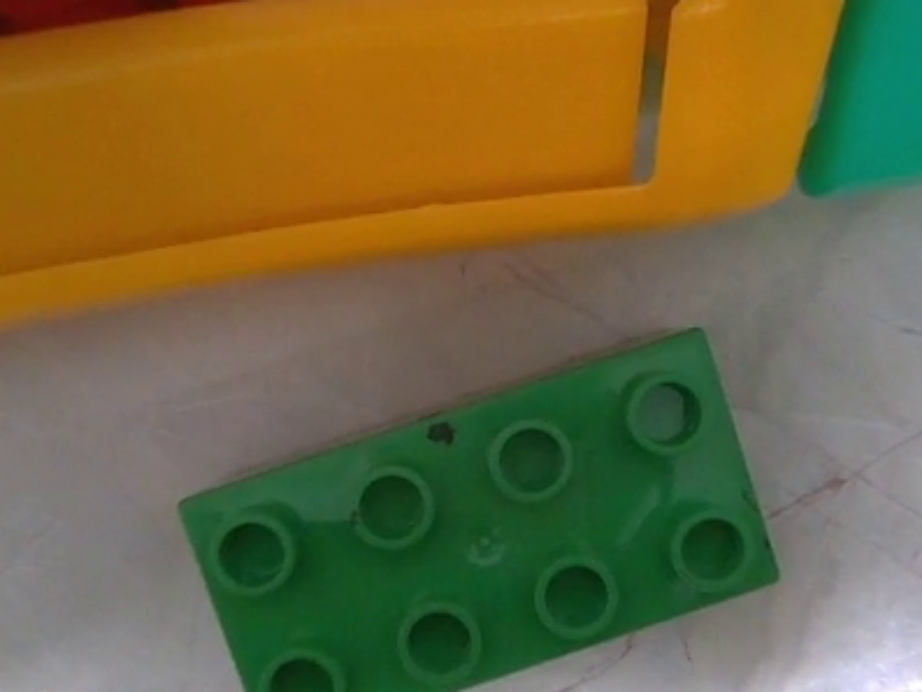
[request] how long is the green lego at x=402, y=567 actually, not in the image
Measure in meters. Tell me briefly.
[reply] 0.062 m, roughly.
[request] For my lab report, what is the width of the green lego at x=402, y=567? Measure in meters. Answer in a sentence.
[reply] That'd be about 0.030 m.
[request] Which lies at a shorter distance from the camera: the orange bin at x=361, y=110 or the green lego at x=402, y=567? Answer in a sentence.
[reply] I'd say the orange bin.
